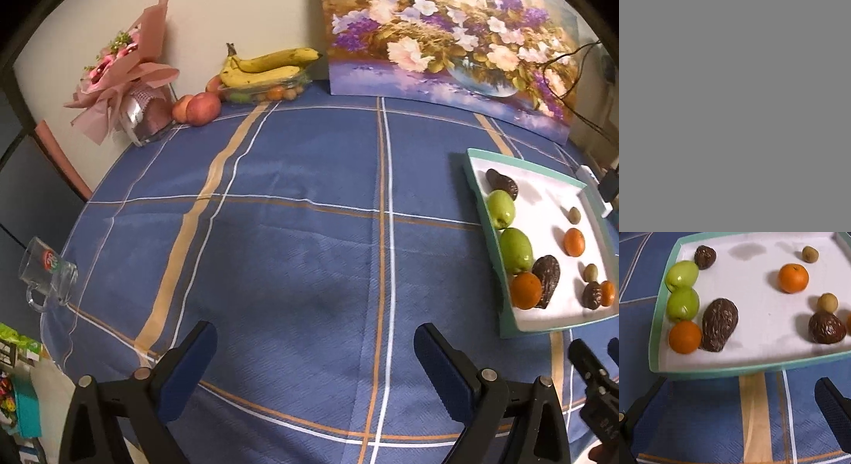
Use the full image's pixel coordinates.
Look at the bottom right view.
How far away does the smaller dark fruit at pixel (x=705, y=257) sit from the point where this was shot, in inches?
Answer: Somewhere near 9.3 in.
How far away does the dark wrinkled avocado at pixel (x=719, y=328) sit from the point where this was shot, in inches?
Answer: Somewhere near 6.9 in.
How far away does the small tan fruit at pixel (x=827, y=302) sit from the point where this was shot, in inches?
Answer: Somewhere near 7.3 in.
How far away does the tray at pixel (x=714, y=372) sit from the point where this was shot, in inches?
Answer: Somewhere near 6.0 in.
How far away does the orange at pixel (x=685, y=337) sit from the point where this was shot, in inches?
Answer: Somewhere near 6.7 in.
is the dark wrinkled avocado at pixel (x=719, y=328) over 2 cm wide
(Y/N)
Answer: Y
